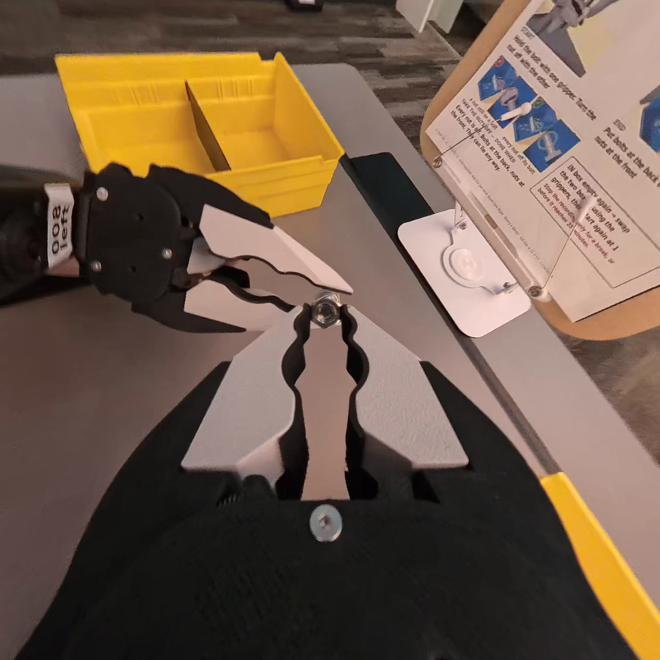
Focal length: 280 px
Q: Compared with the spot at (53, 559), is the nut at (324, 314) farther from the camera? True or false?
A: false
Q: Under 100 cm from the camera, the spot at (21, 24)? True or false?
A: false
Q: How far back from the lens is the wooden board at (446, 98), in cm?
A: 33.3 cm
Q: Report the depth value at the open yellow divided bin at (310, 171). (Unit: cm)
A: 36.7 cm
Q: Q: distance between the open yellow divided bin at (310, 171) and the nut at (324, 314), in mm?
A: 298 mm
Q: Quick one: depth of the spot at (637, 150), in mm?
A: 234 mm
